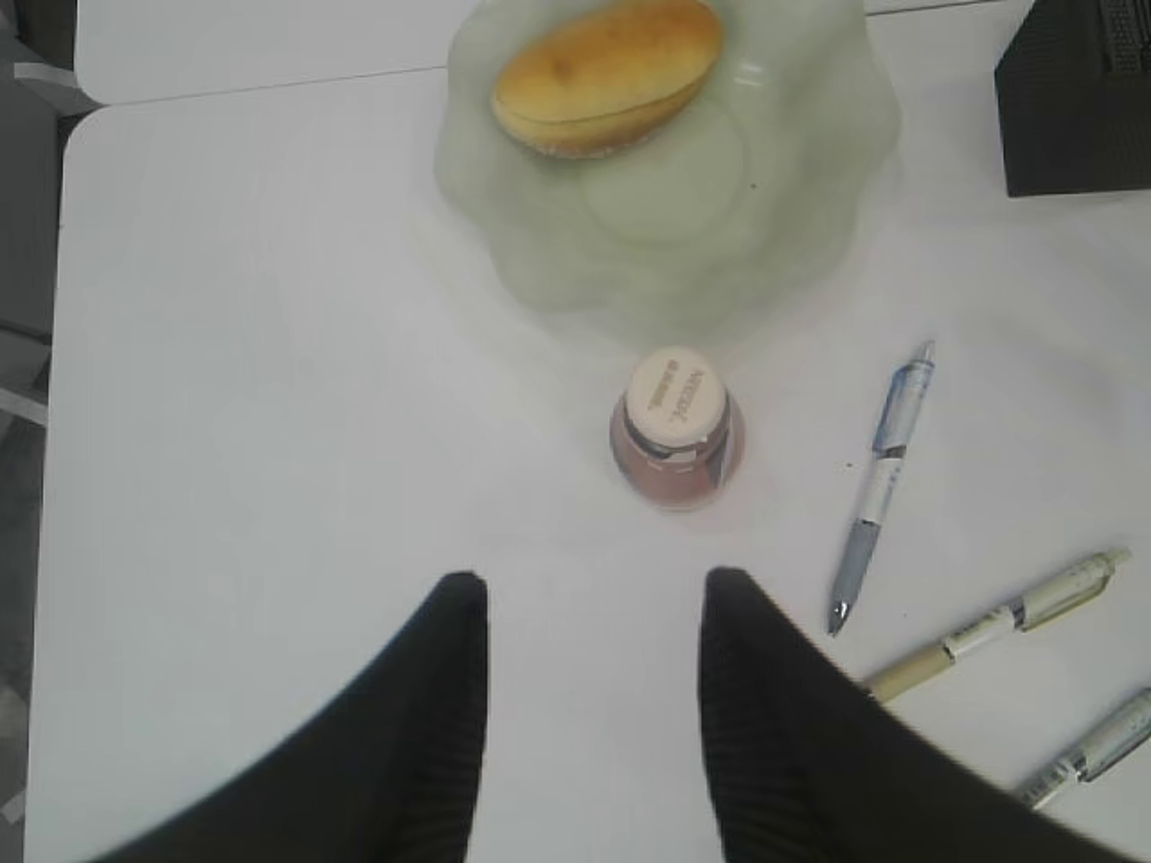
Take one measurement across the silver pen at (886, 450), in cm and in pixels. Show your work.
Real span: about 14.6 cm
Edge pixels: (827, 628), (923, 344)
Span in the image = sqrt((923 - 827)^2 + (628 - 344)^2) = 300 px
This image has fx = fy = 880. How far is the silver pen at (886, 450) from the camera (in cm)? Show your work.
Distance = focal length * real span / span in the image = 880 * 14.6 / 300 = 42.8 cm
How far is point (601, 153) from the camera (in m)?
0.46
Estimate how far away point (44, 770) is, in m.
0.46
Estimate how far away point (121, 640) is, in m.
0.46
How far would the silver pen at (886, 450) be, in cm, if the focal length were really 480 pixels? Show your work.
Distance = focal length * real span / span in the image = 480 * 14.6 / 300 = 23.4 cm
